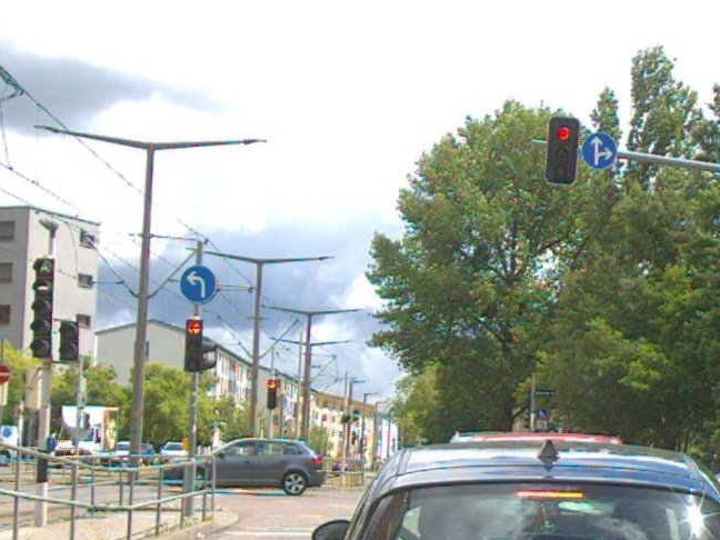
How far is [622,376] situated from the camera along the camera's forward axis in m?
66.3

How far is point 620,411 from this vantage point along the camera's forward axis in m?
70.2

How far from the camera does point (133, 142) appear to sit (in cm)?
5402

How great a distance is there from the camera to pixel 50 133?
54.3 metres

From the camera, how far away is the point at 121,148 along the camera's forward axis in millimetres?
54220

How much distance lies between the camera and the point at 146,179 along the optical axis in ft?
177

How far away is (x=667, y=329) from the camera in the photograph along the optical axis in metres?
65.6

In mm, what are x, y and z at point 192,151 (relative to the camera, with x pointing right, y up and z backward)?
(-4848, 3290, -54195)

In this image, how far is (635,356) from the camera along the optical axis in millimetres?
64015

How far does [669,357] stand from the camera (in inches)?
2542
